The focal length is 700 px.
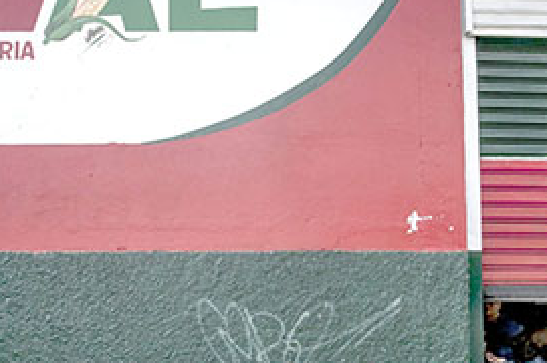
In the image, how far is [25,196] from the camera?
487 centimetres

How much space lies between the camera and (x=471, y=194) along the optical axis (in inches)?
190

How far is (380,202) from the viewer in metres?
4.81

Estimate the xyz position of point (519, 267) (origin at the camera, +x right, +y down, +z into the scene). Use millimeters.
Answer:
(1721, 599, 4780)

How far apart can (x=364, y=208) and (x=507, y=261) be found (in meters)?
1.07

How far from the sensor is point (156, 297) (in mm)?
4652

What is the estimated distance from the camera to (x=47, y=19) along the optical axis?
5.17 metres

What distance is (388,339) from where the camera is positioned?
4558mm

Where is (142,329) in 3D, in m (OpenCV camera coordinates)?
(-0.86, 0.99, 4.60)

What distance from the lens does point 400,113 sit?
4957 millimetres

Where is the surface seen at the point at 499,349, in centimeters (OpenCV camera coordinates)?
(198, 147, 591)

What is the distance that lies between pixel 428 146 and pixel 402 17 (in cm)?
94

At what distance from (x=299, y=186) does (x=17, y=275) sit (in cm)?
197

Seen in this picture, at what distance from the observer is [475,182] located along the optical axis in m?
4.84

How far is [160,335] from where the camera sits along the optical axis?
15.1ft

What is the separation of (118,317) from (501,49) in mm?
3261

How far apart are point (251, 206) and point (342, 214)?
0.62 metres

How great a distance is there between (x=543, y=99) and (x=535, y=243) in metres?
1.03
